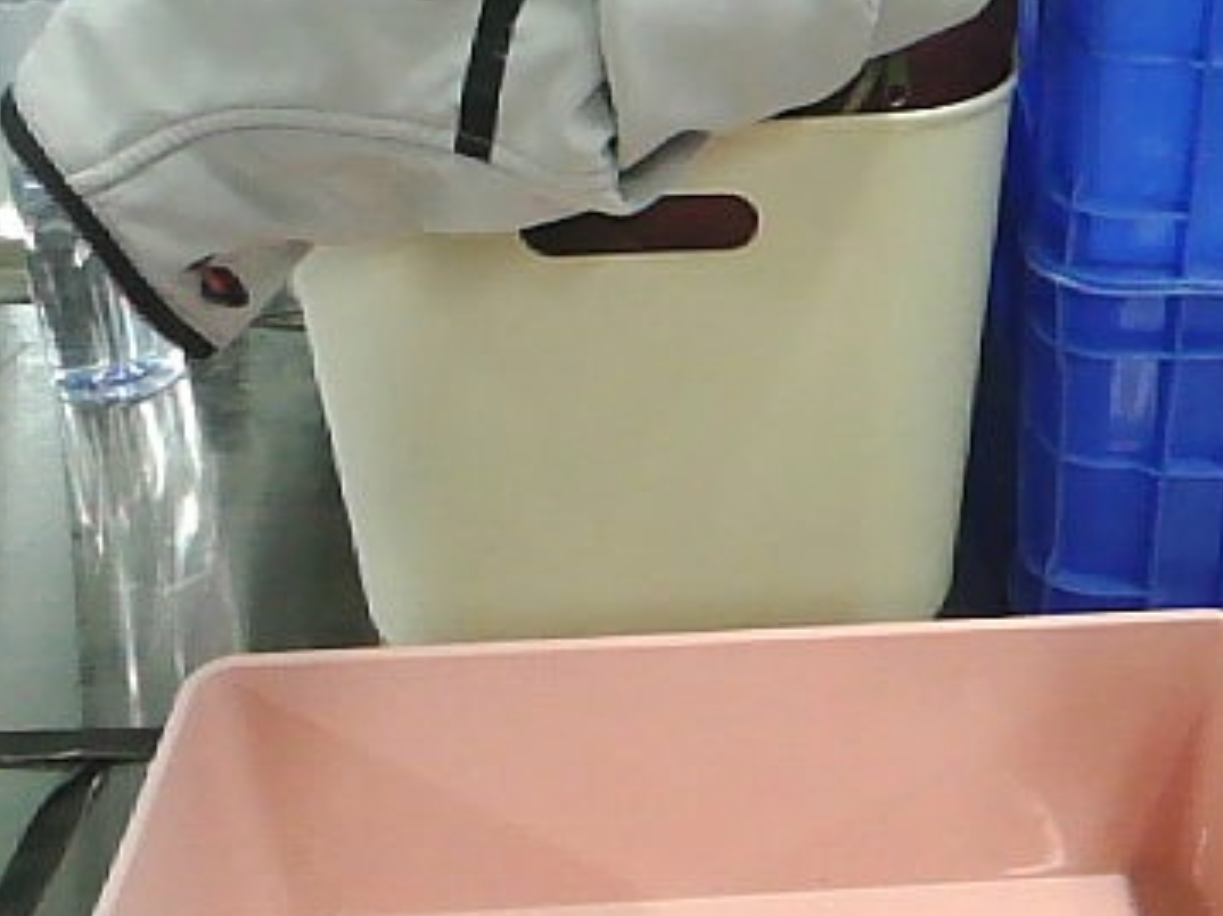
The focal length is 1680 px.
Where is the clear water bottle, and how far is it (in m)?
(128, 432), 0.810 m
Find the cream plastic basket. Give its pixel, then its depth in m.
(787, 425), 0.586 m
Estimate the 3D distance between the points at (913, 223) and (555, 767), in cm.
20.6
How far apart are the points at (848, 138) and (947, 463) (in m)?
0.14
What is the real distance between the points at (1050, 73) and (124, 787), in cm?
41.3
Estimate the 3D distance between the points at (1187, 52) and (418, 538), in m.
0.32
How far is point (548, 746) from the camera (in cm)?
51.8
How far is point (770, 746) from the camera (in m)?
0.52
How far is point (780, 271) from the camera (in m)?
0.56
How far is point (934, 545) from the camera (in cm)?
62.7
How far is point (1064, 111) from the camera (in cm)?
58.3
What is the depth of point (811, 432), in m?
0.59
